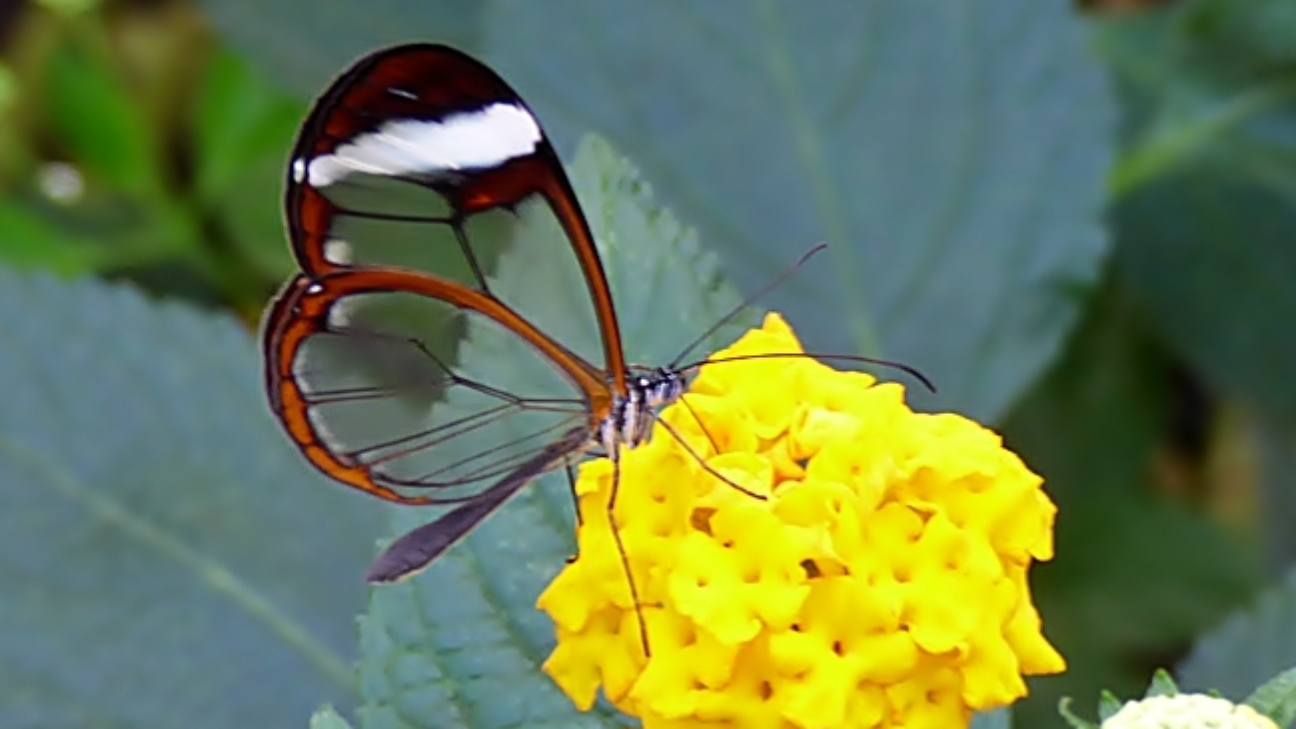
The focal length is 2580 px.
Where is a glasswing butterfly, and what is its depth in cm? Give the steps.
Position in the image: (448, 302)
Edge pixels: (376, 56), (646, 644)
Apparent span = sqrt((646 - 376)^2 + (644 - 56)^2) = 647 px
Physical span ≈ 5.1 cm
Depth = focal length * physical span / apparent span = 2580 * 5.1 / 647 = 20.3 cm
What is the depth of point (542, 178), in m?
0.193
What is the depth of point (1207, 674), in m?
0.254
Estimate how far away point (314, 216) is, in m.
0.195
